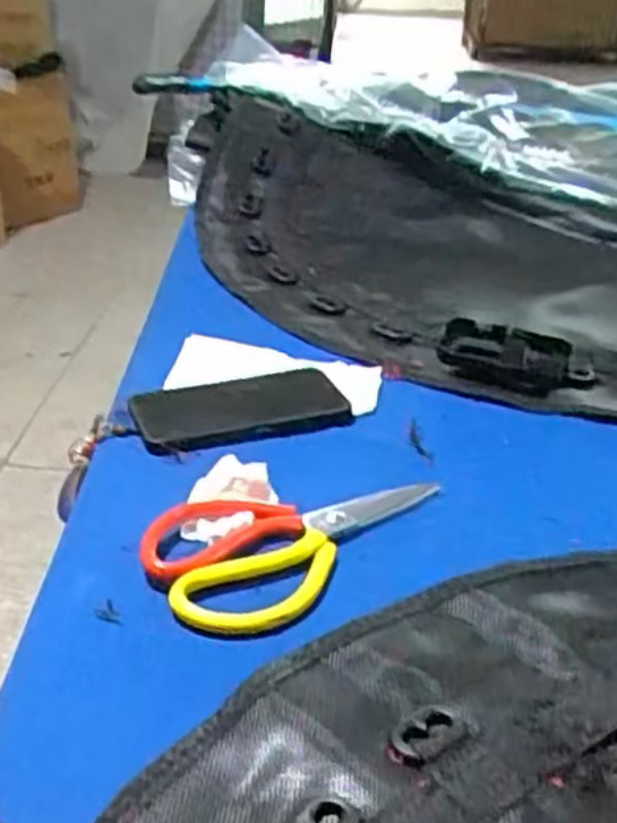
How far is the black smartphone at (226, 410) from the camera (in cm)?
71.6
